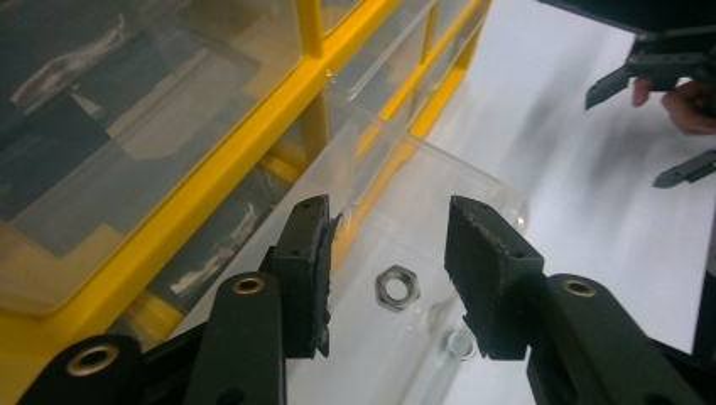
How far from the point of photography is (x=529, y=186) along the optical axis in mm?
366

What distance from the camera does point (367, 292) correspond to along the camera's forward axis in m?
0.314

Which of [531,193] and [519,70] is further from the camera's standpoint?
[519,70]

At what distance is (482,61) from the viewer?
1.461 feet

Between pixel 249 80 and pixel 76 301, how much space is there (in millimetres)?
85

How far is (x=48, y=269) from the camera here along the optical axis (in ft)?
0.312

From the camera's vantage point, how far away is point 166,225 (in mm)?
113

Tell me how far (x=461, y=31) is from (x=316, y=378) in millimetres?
303

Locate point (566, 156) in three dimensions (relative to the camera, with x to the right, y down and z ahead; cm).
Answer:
(22.2, -4.8, 38.3)

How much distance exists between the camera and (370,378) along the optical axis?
0.928ft

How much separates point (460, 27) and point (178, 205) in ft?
0.869

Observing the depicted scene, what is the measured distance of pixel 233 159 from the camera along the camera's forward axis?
4.90 inches

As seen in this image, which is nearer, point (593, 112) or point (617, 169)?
point (617, 169)

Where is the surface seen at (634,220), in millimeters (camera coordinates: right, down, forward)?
(269, 18, 350)

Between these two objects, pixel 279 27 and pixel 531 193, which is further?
pixel 531 193

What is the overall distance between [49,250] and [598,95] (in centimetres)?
38.8

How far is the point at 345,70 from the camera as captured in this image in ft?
0.527

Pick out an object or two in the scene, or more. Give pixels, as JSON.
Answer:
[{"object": "steel hex nut", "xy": [397, 287]}]
